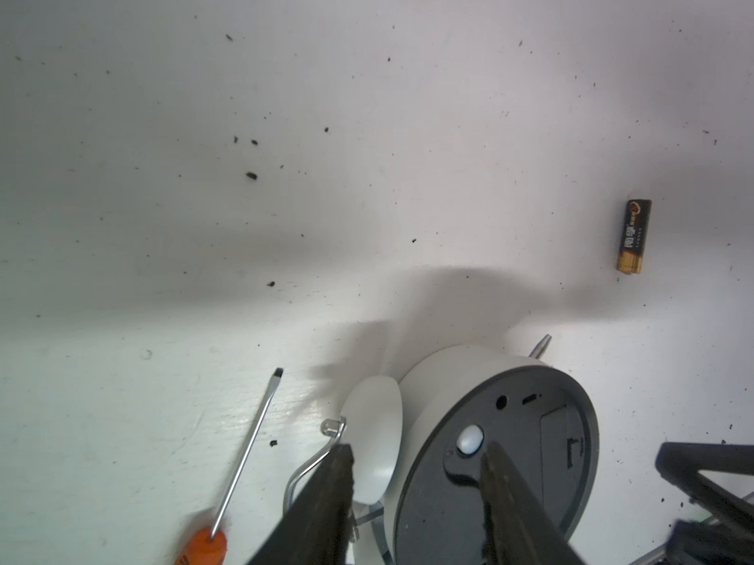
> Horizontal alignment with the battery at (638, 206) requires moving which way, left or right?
Right.
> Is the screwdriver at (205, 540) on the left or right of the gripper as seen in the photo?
Left.
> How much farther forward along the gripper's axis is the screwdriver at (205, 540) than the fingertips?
Roughly 1.4 centimeters.
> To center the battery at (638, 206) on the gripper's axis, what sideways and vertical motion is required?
15.5 centimeters to the right, then 3.0 centimeters up.
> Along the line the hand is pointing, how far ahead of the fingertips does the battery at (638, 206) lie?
Roughly 15.6 centimeters.
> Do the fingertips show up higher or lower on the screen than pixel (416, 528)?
Higher.
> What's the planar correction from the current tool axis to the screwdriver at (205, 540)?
9.5 centimeters to the left, then 7.3 centimeters down.
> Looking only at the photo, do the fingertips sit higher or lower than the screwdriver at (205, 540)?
Higher.
